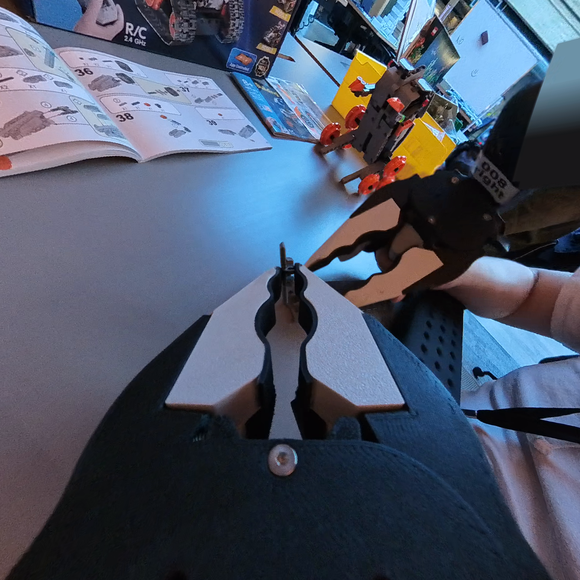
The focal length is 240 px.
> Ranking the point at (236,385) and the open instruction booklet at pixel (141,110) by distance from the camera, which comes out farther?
open instruction booklet at pixel (141,110)
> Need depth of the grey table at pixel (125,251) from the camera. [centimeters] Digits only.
16.3
